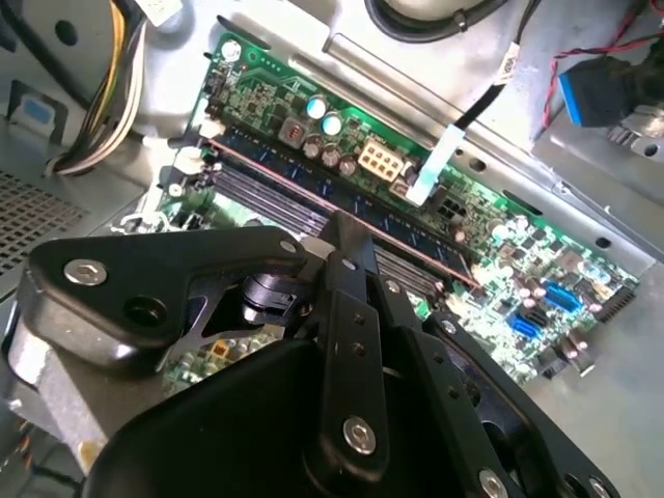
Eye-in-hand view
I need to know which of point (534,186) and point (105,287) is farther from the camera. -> point (534,186)
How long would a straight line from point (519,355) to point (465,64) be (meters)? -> 0.169
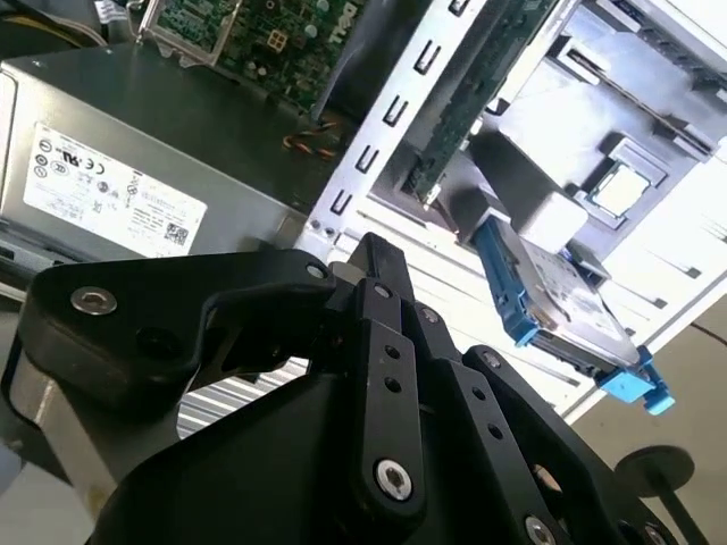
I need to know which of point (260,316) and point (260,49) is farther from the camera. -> point (260,49)
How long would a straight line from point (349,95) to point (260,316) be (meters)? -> 0.126
